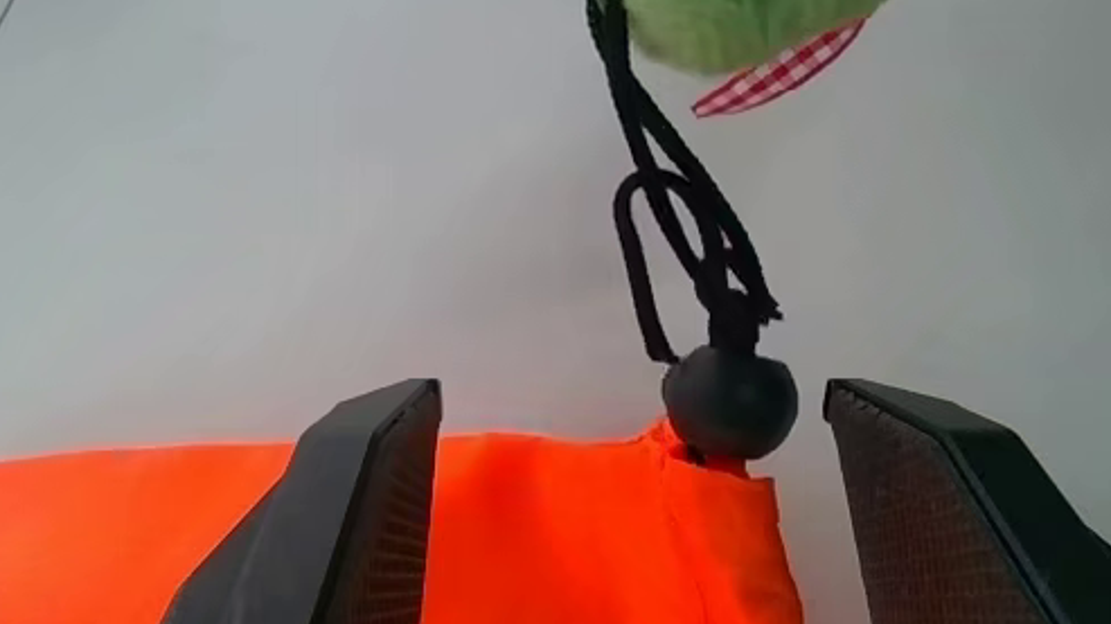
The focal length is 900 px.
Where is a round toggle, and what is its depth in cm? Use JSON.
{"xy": [733, 406], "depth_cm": 10.8}
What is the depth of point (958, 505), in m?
0.07
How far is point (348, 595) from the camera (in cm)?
6.6
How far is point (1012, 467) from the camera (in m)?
0.07
